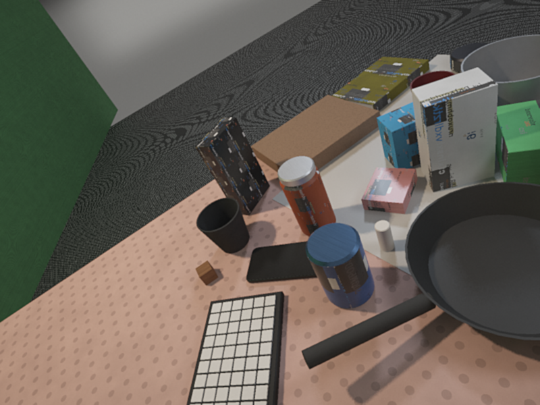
Of the two, the box at pixel (456, 129) and the book at pixel (383, 82), which one is farther back?
A. the book
B. the box
Answer: A
what is distance of the point at (466, 176) to the camera
A. 1548 millimeters
B. 946 millimeters
C. 354 millimeters
D. 579 millimeters
Answer: D
How far away from the viewer does the jar at pixel (306, 194) sit?
A. 555 millimeters
B. 274 millimeters
C. 135 millimeters
Answer: A
The phone at pixel (279, 263) — depth?
A. 606 millimeters
B. 339 millimeters
Answer: A
